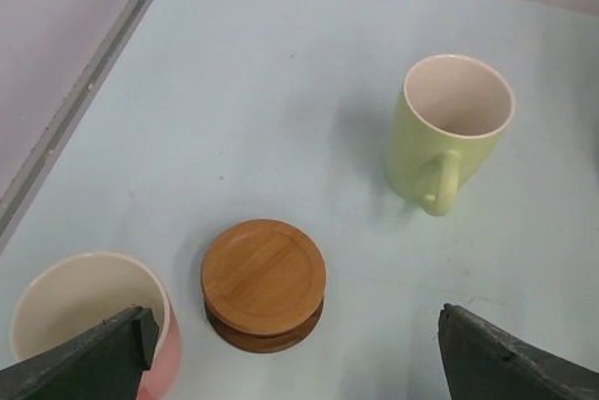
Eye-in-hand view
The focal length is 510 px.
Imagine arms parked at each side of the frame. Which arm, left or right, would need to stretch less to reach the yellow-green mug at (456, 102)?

Right.

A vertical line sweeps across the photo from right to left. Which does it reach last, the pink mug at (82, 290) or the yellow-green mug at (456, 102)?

The pink mug.

